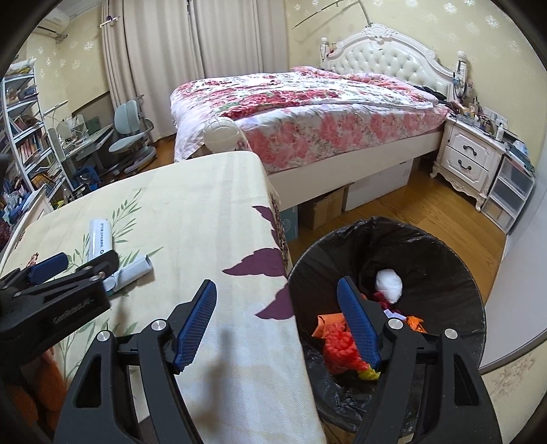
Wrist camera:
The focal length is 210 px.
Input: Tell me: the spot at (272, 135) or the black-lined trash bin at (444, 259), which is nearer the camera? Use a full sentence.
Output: Of the spot at (272, 135) and the black-lined trash bin at (444, 259), the shallower in depth is the black-lined trash bin at (444, 259).
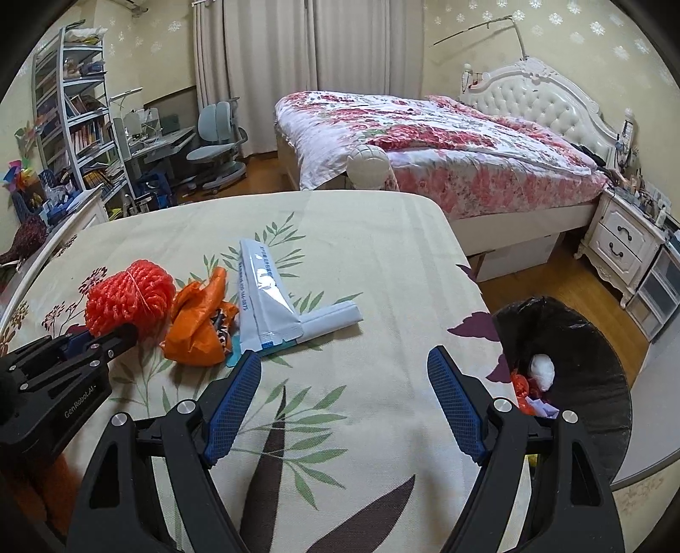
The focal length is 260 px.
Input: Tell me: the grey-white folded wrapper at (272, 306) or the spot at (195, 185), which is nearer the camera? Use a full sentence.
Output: Of the grey-white folded wrapper at (272, 306) and the spot at (195, 185), the shallower in depth is the grey-white folded wrapper at (272, 306).
